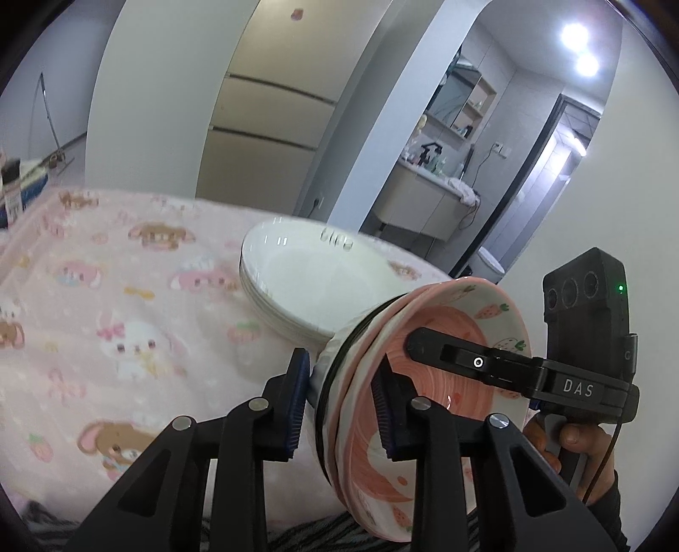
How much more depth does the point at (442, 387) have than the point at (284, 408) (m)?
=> approx. 0.078 m
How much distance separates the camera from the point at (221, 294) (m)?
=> approx. 0.265 m
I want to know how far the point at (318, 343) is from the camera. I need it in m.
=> approx. 0.236 m
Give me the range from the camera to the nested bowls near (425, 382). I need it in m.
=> approx. 0.153 m
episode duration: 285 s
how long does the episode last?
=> 285 seconds
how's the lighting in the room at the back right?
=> bright, with glaring ceiling lights
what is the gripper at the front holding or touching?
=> a stack of bowls tipped on their side
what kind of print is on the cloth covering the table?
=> it has cartoon animal characters and strawberries printed on a pale pink background.
